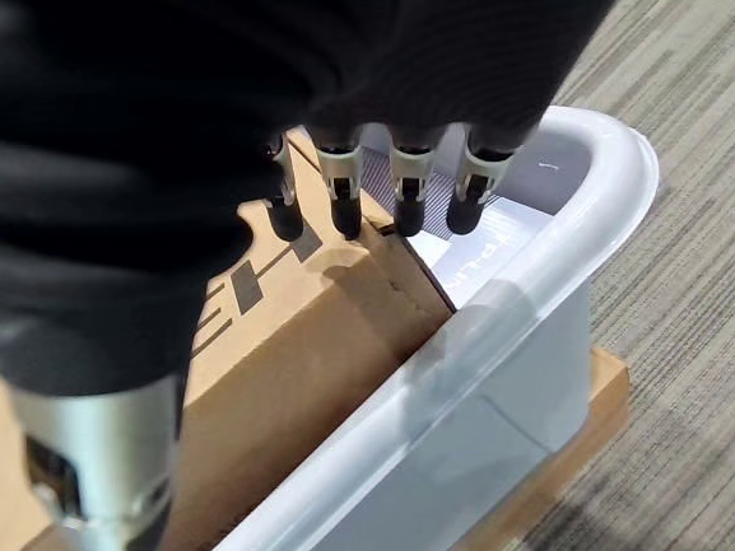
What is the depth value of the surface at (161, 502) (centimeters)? 6.9 cm
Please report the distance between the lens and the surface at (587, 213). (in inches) 6.7 in
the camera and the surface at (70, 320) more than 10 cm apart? no
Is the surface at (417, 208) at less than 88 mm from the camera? no
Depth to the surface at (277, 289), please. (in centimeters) 17.0 cm
